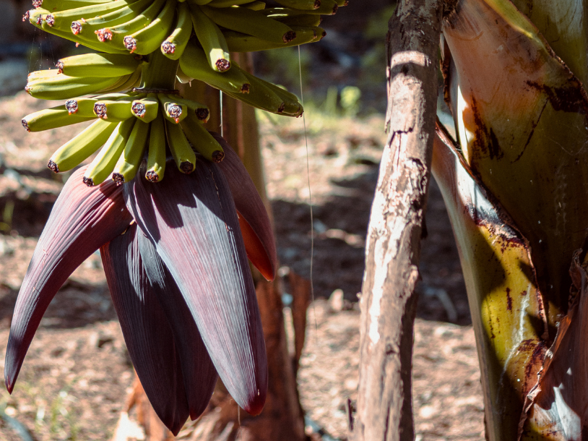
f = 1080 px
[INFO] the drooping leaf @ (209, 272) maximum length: 27.6 centimeters.
